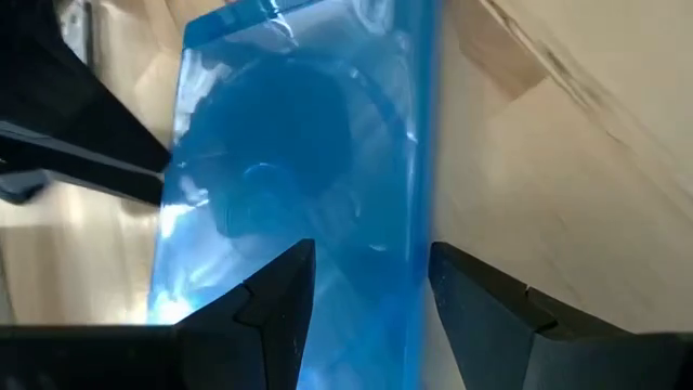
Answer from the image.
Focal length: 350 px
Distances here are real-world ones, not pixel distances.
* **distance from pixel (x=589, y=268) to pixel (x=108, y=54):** 337 millimetres
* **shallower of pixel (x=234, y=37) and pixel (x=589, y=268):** pixel (x=589, y=268)
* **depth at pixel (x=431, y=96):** 122 millimetres
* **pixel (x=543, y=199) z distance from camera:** 99 millimetres
